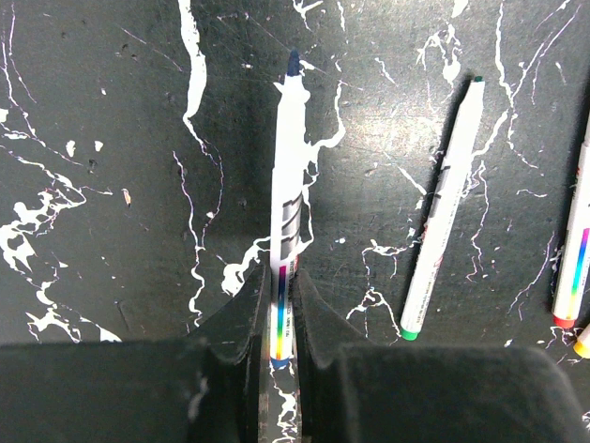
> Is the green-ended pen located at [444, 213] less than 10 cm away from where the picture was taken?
nope
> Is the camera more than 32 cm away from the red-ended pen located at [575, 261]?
nope
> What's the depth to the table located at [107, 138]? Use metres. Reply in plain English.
From where the picture was taken, the table located at [107, 138] is about 0.145 m away.
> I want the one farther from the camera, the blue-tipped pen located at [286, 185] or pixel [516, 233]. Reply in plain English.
Measured from the camera, the farther of the blue-tipped pen located at [286, 185] and pixel [516, 233] is pixel [516, 233].
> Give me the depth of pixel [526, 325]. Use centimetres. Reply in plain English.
The estimated depth of pixel [526, 325] from the camera is 20.2 cm.
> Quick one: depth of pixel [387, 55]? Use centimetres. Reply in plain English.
In camera coordinates, pixel [387, 55] has a depth of 13.1 cm.
